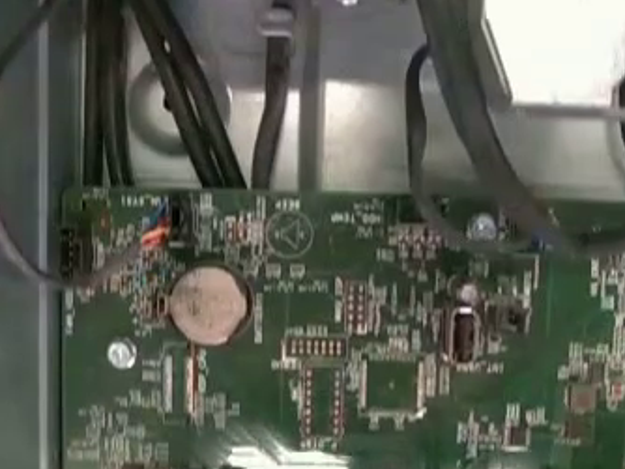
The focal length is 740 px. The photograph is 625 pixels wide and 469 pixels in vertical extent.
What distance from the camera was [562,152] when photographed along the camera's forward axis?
0.682ft

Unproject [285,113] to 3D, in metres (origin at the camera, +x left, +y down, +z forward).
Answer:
(0.007, -0.034, 0.215)

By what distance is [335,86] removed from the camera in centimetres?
21.3

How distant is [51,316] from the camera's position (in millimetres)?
198

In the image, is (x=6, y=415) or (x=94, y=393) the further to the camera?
(x=94, y=393)

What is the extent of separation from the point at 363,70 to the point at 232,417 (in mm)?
103

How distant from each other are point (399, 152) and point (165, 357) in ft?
0.283

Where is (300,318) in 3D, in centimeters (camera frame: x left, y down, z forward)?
(0.3, 2.3, 19.9)

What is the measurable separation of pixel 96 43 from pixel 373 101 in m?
0.079

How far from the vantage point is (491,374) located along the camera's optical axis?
0.196 m

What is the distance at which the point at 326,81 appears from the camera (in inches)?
8.40

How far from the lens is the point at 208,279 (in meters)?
0.194

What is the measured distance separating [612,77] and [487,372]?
10.3 centimetres

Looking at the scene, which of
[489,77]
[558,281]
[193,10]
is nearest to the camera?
[489,77]

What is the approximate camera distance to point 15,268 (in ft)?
0.593

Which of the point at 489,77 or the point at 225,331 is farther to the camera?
the point at 225,331

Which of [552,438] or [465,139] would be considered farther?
[552,438]

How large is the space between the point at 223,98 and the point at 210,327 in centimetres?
6.7

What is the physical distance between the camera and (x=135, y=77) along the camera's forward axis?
0.216 metres

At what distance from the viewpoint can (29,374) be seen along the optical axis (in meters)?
0.189

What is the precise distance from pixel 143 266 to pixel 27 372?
1.56 inches

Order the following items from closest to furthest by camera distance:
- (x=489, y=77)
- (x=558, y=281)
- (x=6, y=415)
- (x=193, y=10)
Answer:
(x=489, y=77) → (x=6, y=415) → (x=558, y=281) → (x=193, y=10)

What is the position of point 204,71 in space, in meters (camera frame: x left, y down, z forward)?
(0.030, -0.046, 0.216)
